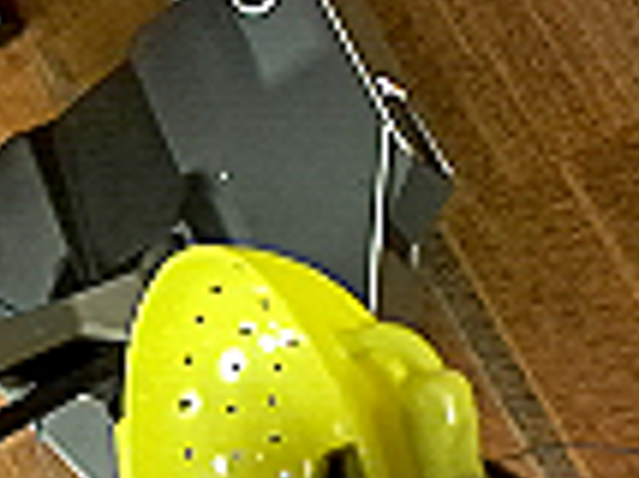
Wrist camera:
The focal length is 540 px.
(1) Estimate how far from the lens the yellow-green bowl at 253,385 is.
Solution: Approximately 18.5 centimeters
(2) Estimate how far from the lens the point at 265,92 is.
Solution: Approximately 53.6 centimeters
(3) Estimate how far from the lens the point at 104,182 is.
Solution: Approximately 66.3 centimeters
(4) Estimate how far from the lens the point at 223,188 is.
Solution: Approximately 56.3 centimeters
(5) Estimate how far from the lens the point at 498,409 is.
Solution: Approximately 78.7 centimeters
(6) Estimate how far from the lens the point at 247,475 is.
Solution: Approximately 17.9 centimeters
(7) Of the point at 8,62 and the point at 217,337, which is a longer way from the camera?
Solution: The point at 8,62
